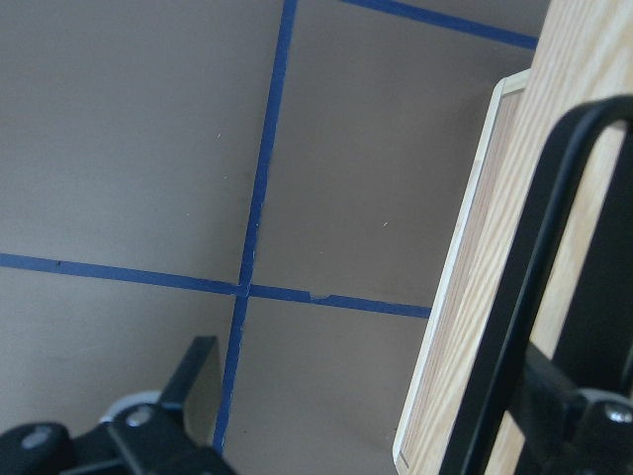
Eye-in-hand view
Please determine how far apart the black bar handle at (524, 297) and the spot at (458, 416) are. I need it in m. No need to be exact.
0.05m.
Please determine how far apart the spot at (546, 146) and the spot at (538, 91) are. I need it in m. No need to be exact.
0.12m.
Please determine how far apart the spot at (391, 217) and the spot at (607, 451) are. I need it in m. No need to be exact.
0.30m.
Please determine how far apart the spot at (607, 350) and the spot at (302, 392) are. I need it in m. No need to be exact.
0.29m.
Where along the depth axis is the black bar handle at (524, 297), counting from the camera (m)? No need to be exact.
0.12m.
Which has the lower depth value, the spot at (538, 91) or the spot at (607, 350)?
The spot at (607, 350).
